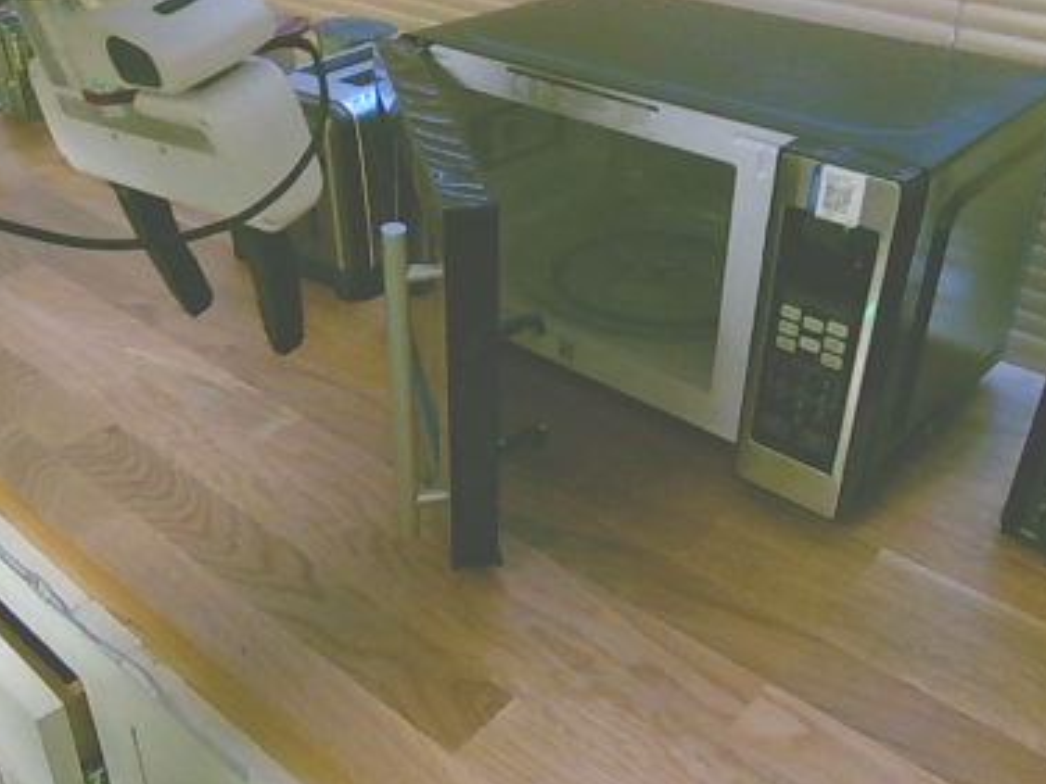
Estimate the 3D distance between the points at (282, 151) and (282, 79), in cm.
3.4
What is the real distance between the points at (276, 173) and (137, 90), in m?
0.077
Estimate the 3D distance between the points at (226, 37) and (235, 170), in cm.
6.4
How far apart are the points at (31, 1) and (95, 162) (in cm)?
13.0
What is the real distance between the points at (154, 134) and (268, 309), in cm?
11.1
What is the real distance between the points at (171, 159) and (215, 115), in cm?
7.6
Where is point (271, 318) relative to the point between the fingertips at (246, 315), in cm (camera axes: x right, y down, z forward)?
2.4, 0.3, -4.5
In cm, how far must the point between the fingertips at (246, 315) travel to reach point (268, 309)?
5.4
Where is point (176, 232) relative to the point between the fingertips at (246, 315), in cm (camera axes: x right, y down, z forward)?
-4.0, -4.9, -0.5
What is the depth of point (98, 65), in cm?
51.0
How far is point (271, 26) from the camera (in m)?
0.511
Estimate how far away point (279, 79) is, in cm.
51.5
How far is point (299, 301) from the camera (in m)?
0.616
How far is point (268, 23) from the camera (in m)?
0.510
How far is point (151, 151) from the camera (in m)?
0.570
